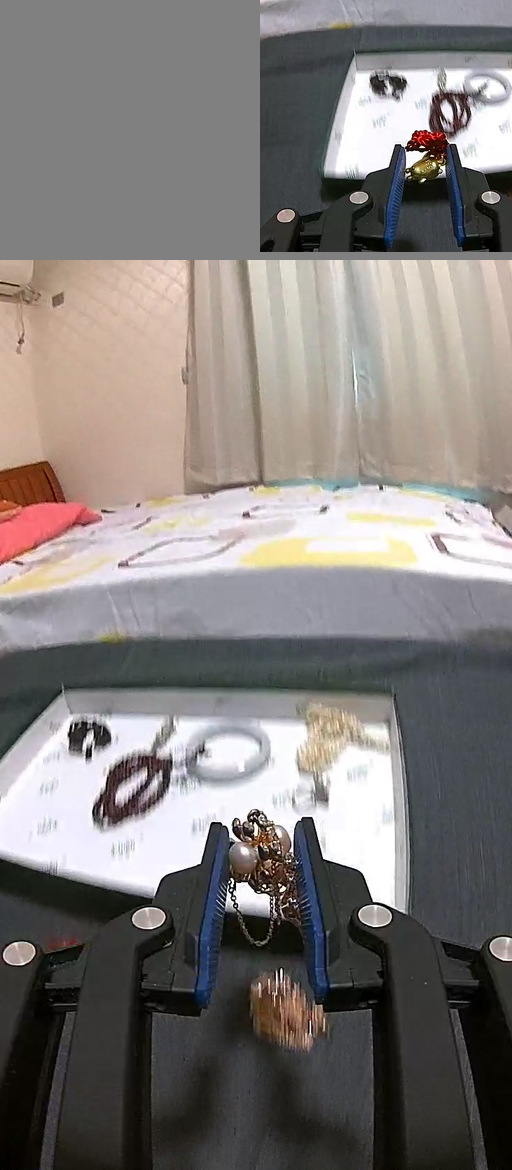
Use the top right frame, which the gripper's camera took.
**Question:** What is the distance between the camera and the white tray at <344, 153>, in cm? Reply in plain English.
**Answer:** The distance from the camera to the white tray at <344, 153> is 25.6 cm.

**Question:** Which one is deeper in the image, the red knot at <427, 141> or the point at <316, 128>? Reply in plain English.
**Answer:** Of the pair the point at <316, 128> and the red knot at <427, 141>, the one farther out is the point at <316, 128>.

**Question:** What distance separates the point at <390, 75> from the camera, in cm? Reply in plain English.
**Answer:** The camera sees the point at <390, 75> at a depth of 33.3 cm.

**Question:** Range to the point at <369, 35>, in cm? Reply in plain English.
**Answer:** The camera sees the point at <369, 35> at a depth of 48.1 cm.

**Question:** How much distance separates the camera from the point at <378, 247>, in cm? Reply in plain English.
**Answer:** The point at <378, 247> sits 6.8 cm from the camera.

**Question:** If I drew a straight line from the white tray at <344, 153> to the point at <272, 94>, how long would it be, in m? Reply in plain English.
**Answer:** A straight line from the white tray at <344, 153> to the point at <272, 94> would be 0.171 m long.

